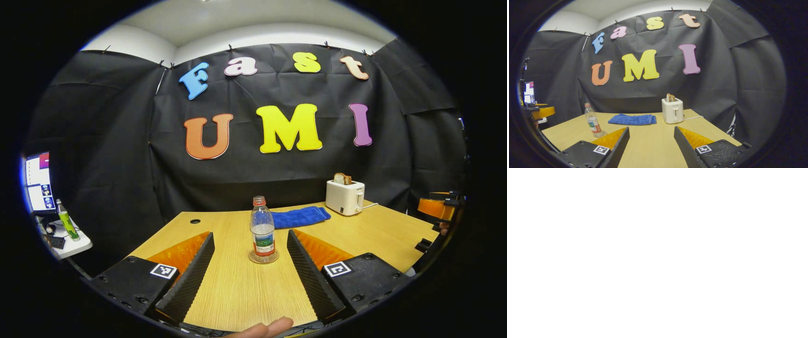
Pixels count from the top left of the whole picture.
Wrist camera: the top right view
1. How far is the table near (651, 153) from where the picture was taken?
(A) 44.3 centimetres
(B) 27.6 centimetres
B
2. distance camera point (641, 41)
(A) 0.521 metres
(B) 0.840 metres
B
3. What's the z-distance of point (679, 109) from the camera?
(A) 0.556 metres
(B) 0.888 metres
A
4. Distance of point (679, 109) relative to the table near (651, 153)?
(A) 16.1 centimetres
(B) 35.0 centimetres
B
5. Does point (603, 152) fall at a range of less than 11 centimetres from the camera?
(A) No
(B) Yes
B
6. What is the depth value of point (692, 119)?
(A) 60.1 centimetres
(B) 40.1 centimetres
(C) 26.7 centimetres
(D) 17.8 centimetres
A
